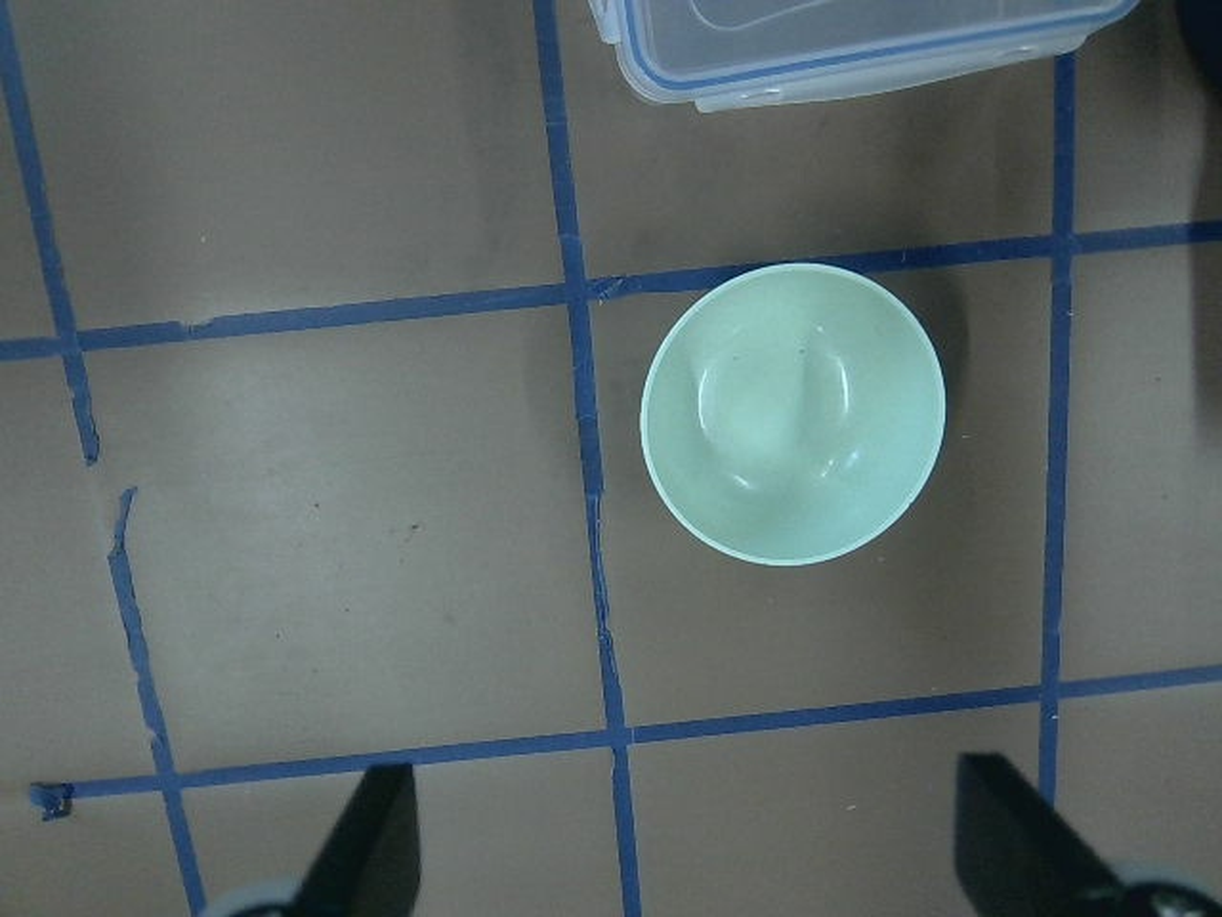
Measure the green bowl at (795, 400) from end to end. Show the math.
Actual span ≈ 13.5 cm
Opposite edges: (642, 414), (944, 414)
Apparent span = 944 - 642 = 302 px
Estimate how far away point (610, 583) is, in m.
0.469
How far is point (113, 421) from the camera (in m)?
0.439
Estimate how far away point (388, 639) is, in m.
0.471
